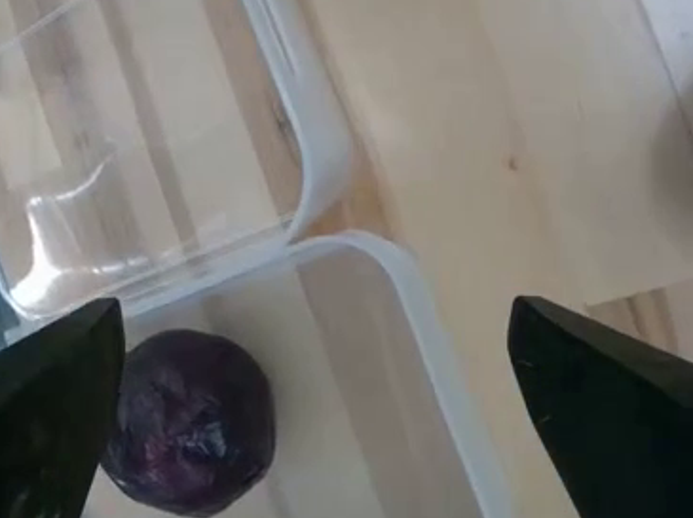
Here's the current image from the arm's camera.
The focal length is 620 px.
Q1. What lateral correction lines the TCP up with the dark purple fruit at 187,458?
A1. Left: 3.4 centimeters.

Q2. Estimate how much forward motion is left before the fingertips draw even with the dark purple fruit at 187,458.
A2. 6.6 centimeters.

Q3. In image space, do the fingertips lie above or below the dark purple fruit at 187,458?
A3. Above.

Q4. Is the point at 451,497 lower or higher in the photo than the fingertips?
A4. Lower.

